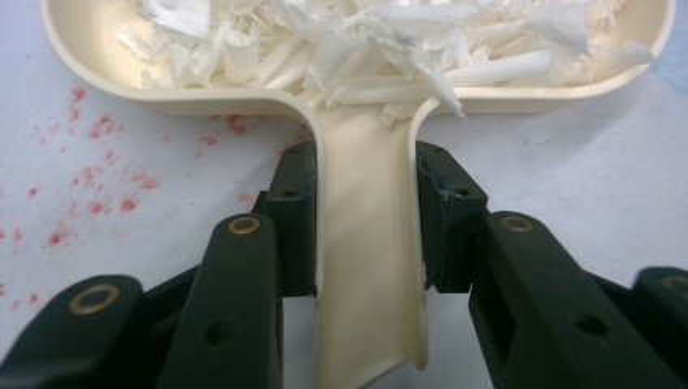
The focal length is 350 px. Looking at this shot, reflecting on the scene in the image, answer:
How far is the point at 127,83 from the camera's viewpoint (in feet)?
0.33

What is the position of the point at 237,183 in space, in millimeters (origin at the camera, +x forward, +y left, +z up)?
(111, 34, 3)

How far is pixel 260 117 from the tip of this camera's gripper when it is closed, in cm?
3.8

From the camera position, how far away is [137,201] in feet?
0.36

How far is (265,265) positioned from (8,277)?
0.10 metres

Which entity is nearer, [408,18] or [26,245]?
[408,18]

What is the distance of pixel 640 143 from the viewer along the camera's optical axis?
0.11 meters

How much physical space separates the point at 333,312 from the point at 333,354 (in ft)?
0.03

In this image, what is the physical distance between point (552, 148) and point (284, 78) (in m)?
0.09

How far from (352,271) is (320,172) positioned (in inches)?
1.10

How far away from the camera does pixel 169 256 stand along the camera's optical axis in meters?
0.11

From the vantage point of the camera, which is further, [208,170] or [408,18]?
[208,170]

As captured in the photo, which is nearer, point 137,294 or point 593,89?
point 137,294

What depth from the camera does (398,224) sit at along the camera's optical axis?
97 millimetres

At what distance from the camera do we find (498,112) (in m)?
0.11

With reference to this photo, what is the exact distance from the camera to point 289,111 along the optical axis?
91 millimetres

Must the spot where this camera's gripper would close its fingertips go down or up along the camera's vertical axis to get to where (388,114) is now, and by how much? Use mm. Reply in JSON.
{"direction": "up", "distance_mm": 18}

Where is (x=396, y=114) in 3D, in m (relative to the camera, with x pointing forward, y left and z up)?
(0.097, -0.014, 0.022)

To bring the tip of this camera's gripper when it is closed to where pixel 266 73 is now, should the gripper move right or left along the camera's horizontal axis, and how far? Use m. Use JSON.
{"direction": "left", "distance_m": 0.027}

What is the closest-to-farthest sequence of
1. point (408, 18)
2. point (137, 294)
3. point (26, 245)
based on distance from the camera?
point (137, 294) → point (408, 18) → point (26, 245)

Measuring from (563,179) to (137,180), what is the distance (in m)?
0.14

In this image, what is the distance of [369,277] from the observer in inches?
3.71

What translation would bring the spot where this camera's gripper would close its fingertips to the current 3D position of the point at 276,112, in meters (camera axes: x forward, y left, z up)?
(-0.013, 0.023, 0.017)

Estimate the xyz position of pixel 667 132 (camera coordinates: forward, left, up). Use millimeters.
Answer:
(113, -105, 20)

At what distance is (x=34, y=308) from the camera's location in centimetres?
10.8

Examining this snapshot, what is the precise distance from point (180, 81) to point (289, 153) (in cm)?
3.9

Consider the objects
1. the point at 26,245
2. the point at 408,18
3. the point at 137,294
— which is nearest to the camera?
the point at 137,294
